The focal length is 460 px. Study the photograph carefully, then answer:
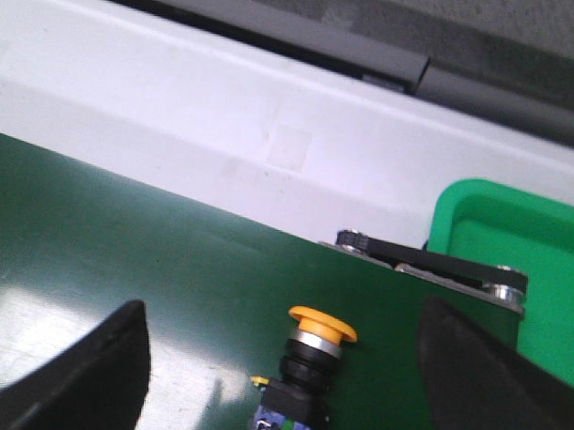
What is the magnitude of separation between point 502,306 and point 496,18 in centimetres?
20.7

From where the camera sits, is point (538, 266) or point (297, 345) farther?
point (538, 266)

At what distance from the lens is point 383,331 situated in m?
0.269

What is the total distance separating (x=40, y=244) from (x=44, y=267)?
0.56 inches

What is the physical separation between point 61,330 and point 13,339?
0.025 m

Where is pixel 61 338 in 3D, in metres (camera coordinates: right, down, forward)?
(-0.122, 0.067, 0.253)

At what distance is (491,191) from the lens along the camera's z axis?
1.156ft

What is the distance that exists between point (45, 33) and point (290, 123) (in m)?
0.232

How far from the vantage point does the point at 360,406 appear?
0.254 m

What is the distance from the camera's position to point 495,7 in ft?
1.118

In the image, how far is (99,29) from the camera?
0.417 meters

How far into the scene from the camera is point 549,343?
343 millimetres

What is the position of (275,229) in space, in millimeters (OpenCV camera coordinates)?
(-7, 9, 288)

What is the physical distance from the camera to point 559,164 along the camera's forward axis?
1.330 ft

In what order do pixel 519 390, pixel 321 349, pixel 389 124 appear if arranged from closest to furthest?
pixel 519 390
pixel 321 349
pixel 389 124

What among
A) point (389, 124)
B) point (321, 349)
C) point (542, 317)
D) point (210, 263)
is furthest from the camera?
point (389, 124)

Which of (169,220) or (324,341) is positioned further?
(169,220)

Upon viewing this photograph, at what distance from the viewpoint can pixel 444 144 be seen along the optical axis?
40.6cm

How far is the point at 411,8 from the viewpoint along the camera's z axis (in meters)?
0.336

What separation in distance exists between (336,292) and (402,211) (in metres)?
0.128

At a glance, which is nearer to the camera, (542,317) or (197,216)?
(197,216)

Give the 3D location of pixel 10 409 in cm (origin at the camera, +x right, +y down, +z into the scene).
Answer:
(-4.0, 2.8, 6.8)

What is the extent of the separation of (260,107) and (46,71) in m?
0.184
